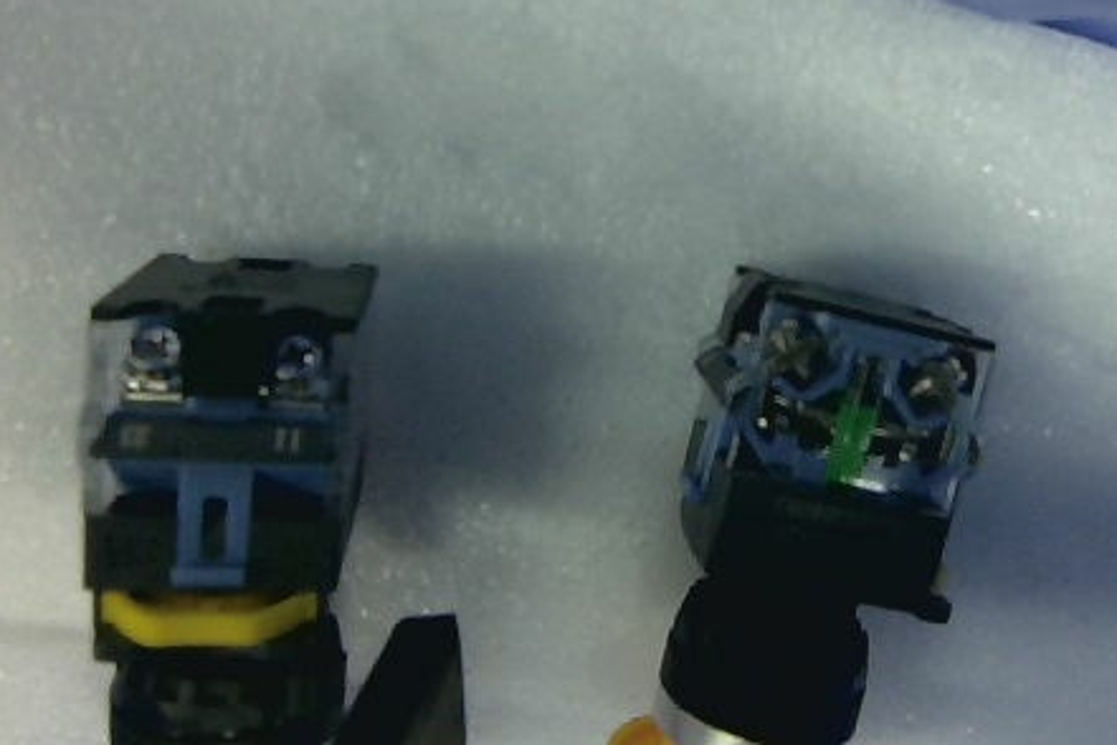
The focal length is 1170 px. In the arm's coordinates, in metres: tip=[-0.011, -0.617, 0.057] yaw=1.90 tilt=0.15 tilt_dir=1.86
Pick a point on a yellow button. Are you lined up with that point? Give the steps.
Yellow button: at (811, 495)
Where the gripper would land: (800, 640)
Gap right in the picture: about 0.002 m
Gap up in the picture: about 0.021 m
Picture right, in the arm's axes = (cos(yaw), sin(yaw)) = (cos(1.90), sin(1.90)) = (-0.323, 0.946)
Picture up, in the arm's axes = (-sin(yaw), cos(yaw)) = (-0.946, -0.323)
Move = gap right * picture right + gap up * picture up = 0.002 * (-0.323, 0.946) + 0.021 * (-0.946, -0.323) = (-0.021, -0.005) m
New position = tip + move = (-0.011, -0.617) + (-0.021, -0.005) = (-0.032, -0.622) m
Distance to move = sqrt((-0.021)^2 + (-0.005)^2) = 0.022 m
Lined up (within 0.02 m)? 0.022 >= 0.02, so no
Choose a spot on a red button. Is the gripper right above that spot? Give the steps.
Red button: at (224, 520)
Where the gripper would land: (800, 640)
Gap right in the picture: about -0.071 m
Gap up in the picture: about 0.026 m
Picture right, in the arm's axes = (cos(yaw), sin(yaw)) = (cos(1.90), sin(1.90)) = (-0.323, 0.946)
Picture up, in the arm's axes = (-sin(yaw), cos(yaw)) = (-0.946, -0.323)
Move = gap right * picture right + gap up * picture up = -0.071 * (-0.323, 0.946) + 0.026 * (-0.946, -0.323) = (-0.002, -0.076) m
New position = tip + move = (-0.011, -0.617) + (-0.002, -0.076) = (-0.013, -0.693) m
Distance to move = sqrt((-0.002)^2 + (-0.076)^2) = 0.076 m
Lined up (within 0.02 m)? 0.076 >= 0.02, so no
